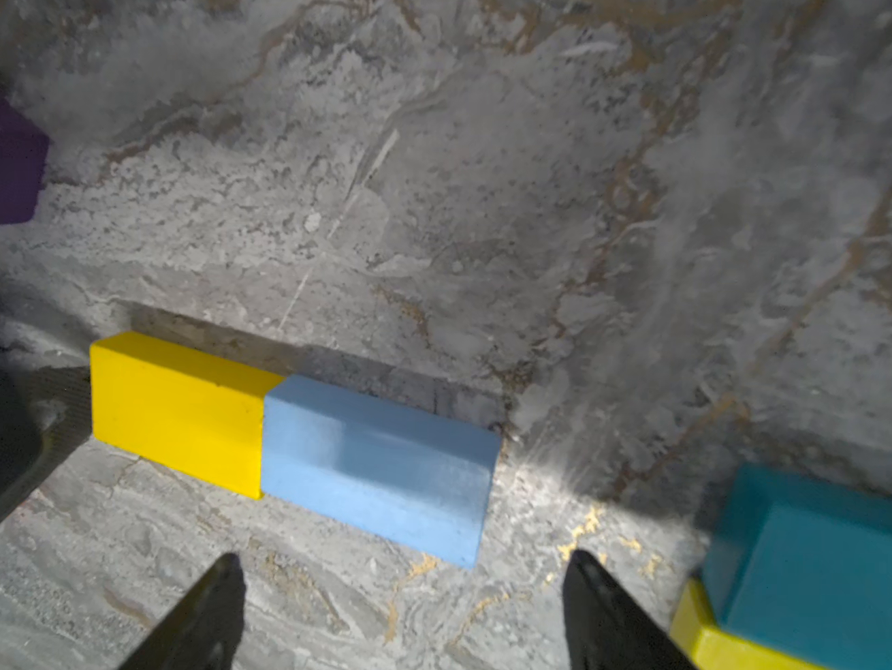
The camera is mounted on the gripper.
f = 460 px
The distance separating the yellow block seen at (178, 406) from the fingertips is 7.6 centimetres.
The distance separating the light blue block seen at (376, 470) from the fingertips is 2.4 centimetres.
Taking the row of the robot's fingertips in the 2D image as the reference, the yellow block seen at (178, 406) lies above it.
